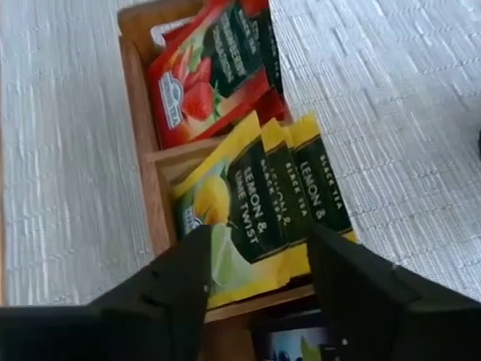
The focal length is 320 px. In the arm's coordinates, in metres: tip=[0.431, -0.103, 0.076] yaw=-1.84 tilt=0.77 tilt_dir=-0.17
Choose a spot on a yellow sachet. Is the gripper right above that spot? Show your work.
Yellow sachet: at (238, 217)
Spot straight below the gripper: (265, 250)
Offset right in the image ≈ -0.011 m
Offset up in the image ≈ 0.016 m
Image right, in the arm's axes = (cos(yaw), sin(yaw)) = (cos(-1.84), sin(-1.84)) = (-0.266, -0.964)
Image up, in the arm's axes = (-sin(yaw), cos(yaw)) = (0.964, -0.266)
Move = offset right × image right + offset up × image up = -0.011 × (-0.266, -0.964) + 0.016 × (0.964, -0.266) = (0.018, 0.006) m
Target = tip + move = (0.431, -0.103) + (0.018, 0.006) = (0.449, -0.097) m
Length of the move = √(0.018² + 0.006²) = 0.019 m
Lined up (within 0.02 m)? 0.019 < 0.02, so yes
